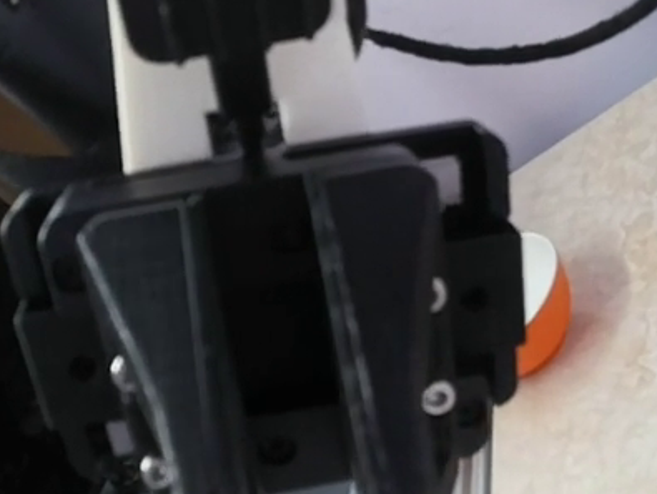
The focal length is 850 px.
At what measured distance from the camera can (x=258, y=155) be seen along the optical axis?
0.17 meters

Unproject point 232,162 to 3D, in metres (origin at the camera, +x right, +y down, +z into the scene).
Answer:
(-0.019, -0.016, 0.164)

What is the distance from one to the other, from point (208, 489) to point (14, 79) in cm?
16.0

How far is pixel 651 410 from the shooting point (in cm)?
47.2

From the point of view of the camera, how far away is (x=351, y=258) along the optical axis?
130 mm

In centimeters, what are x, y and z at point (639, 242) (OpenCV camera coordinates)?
(22.2, -0.4, 58.5)

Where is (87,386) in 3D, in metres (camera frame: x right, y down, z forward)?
(-0.049, 0.028, 0.166)

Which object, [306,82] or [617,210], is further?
[617,210]

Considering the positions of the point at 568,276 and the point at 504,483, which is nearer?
the point at 504,483

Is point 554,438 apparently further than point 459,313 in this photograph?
Yes

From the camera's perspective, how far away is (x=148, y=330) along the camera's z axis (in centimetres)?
12.1

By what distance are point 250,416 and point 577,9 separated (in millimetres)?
663

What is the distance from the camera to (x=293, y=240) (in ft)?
0.50

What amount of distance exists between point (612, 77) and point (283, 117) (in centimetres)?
65.9

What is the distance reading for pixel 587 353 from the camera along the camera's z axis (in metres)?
0.55

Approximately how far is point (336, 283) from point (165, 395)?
3.1 centimetres

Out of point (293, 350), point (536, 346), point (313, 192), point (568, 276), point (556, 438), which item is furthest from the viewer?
point (568, 276)

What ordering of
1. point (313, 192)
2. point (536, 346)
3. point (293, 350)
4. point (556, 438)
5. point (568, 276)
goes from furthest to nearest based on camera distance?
point (568, 276)
point (536, 346)
point (556, 438)
point (293, 350)
point (313, 192)

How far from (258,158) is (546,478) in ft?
1.31

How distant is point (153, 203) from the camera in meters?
0.15

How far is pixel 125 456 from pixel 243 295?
5.0 centimetres

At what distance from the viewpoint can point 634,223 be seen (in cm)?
60.3

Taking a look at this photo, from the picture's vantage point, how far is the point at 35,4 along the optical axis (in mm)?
213
